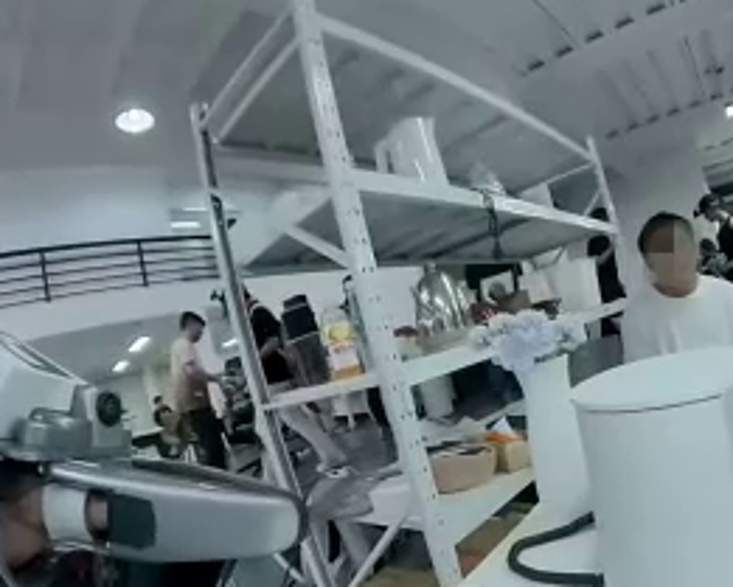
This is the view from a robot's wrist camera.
So which is further, the spot at [675, 161] or the spot at [124, 212]? Use a full sentence.
Measured from the camera, the farther of the spot at [675, 161] and the spot at [124, 212] is the spot at [124, 212].
Depth of the spot at [447, 492] from the viewer? Use a full sentence.
Measured from the camera, the spot at [447, 492] is 3.2 feet away.
The spot at [228, 279] or the spot at [678, 102]: which one is farther away from the camera? Use a full sentence.
Looking at the spot at [228, 279] and the spot at [678, 102], the one further back is the spot at [678, 102].
Now find how far the spot at [678, 102] is from the spot at [711, 464]. Use a full sentence.
The real-world distance between the spot at [711, 464] and the spot at [678, 102] is approximately 16.5 feet.
Who's farther from the camera here, the spot at [711, 464] or the spot at [481, 217]? Use a full sentence.
Comparing the spot at [711, 464] with the spot at [481, 217], the object at greater depth is the spot at [481, 217].
Distance, the spot at [481, 217] to the spot at [124, 212]? Use a full sentence.
A straight line from the spot at [481, 217] to the spot at [124, 212] would be 20.3 feet long.
